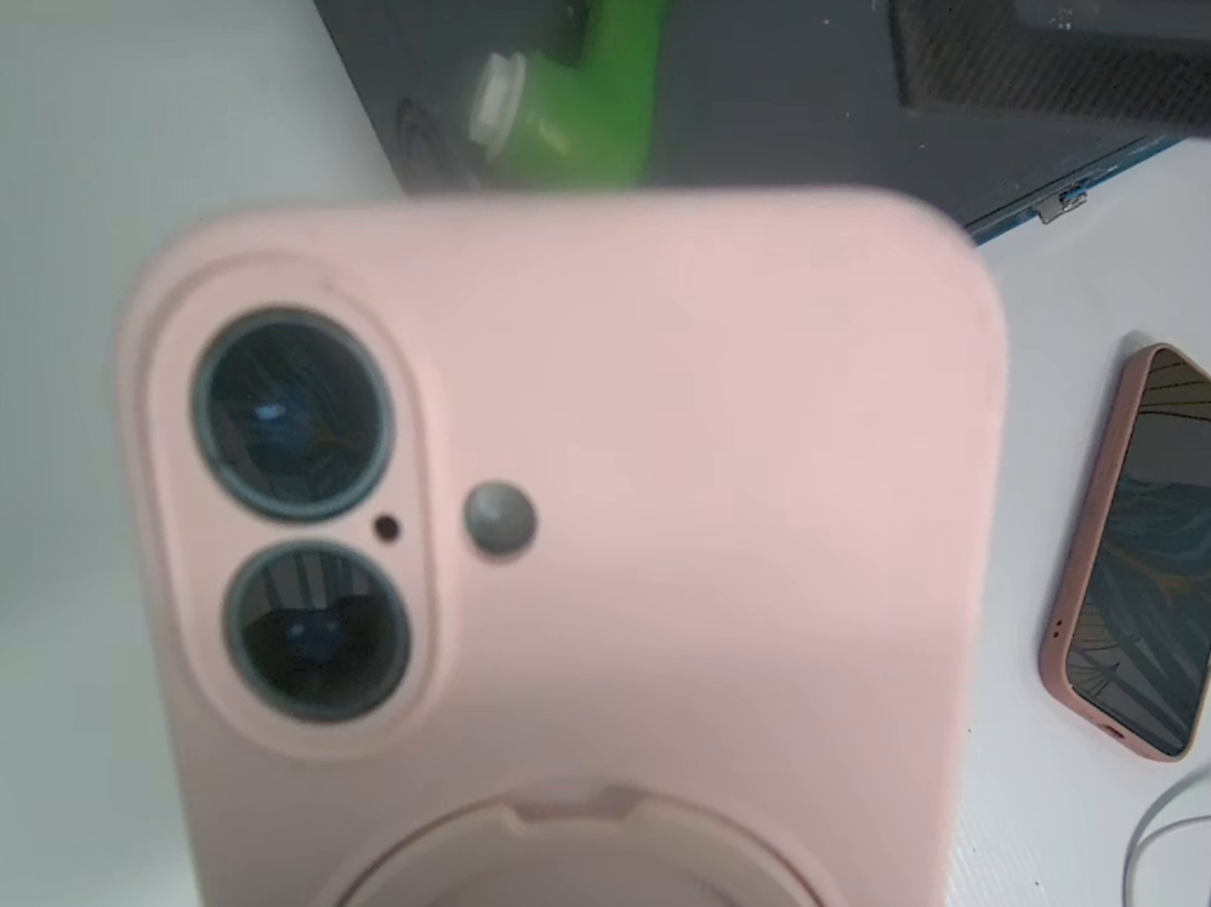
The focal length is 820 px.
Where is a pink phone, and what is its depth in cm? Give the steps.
Position in the image: (1155, 548)
Opposite edges: (1106, 732), (1206, 375)
Size in pixels = sqrt((1206 - 1106)**2 + (732 - 375)**2) = 371 px
Real size ~ 15.1 cm
Distance = focal length * real size / size in pixels = 820 * 15.1 / 371 = 33.4 cm
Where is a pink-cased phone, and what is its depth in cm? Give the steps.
Position in the image: (566, 720)
Opposite edges: (171, 737), (964, 737)
Size in pixels = 964 - 171 = 793 px
Real size ~ 7.2 cm
Distance = focal length * real size / size in pixels = 820 * 7.2 / 793 = 7.4 cm
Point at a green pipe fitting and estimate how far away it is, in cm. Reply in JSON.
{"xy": [557, 119], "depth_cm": 18.8}
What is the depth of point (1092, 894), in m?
0.302
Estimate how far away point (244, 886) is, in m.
0.077
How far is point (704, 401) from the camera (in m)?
0.068
